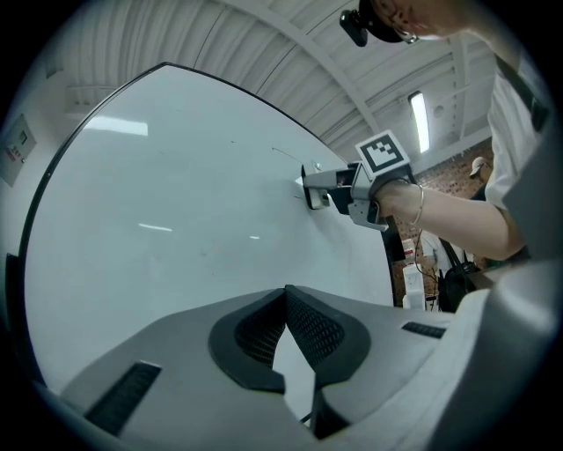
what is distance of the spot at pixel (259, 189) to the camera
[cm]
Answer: Roughly 23.2 centimetres.
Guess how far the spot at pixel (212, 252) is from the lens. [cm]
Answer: Estimated at 15.2 centimetres.
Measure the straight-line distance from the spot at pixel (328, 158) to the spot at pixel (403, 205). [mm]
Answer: Roughly 446 millimetres.
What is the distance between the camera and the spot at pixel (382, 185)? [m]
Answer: Approximately 0.177 metres.
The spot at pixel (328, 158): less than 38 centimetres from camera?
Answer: No
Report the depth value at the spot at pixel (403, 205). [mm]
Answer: Its depth is about 167 millimetres.
